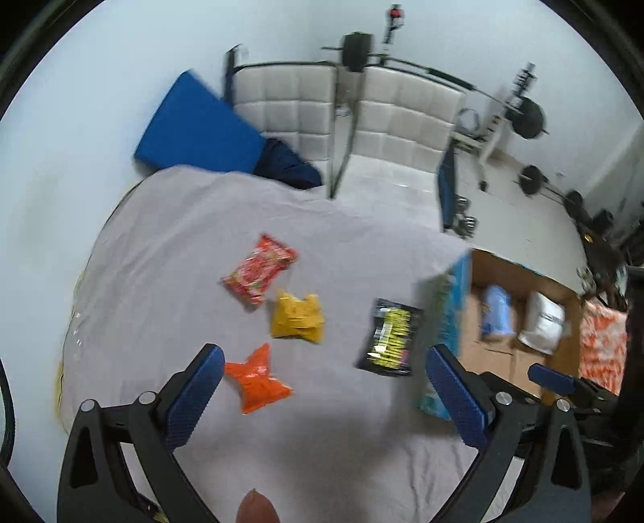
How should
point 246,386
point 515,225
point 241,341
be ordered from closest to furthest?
point 246,386 → point 241,341 → point 515,225

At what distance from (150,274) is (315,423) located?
0.411 meters

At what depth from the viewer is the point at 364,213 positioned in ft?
1.612

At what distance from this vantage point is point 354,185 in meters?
0.923

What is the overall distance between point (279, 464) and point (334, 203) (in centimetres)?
50.0

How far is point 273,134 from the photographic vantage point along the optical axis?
884 millimetres

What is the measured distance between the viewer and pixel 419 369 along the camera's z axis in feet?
1.235

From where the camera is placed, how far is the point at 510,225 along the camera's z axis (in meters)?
1.468

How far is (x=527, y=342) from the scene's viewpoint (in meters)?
0.375

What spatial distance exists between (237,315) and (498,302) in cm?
48.1

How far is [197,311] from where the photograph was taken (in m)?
0.392

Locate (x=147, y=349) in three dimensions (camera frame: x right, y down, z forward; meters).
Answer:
(-0.322, 0.139, 0.354)

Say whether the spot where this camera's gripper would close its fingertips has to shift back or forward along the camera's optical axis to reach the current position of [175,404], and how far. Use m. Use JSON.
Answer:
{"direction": "back", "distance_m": 0.066}

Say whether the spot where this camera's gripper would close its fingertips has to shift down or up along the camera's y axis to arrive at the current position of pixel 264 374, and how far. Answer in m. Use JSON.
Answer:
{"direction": "down", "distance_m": 0.119}

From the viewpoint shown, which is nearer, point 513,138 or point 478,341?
point 478,341

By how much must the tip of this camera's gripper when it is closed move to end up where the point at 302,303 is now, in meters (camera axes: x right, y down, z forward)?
(-0.033, 0.014, 0.258)

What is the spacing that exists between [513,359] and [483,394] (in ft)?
1.556

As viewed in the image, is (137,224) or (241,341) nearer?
(241,341)

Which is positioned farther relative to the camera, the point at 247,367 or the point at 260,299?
the point at 260,299

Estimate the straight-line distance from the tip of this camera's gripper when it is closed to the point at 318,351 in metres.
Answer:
0.270

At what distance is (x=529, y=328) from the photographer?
0.365 m

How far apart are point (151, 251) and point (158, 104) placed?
431 millimetres

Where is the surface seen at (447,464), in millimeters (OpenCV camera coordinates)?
(224, 344, 304)

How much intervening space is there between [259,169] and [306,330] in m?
0.694

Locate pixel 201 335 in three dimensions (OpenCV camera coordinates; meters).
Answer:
(-0.209, 0.107, 0.377)

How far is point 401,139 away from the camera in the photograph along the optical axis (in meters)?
0.886

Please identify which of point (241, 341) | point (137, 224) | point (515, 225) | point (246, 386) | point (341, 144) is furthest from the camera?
point (515, 225)
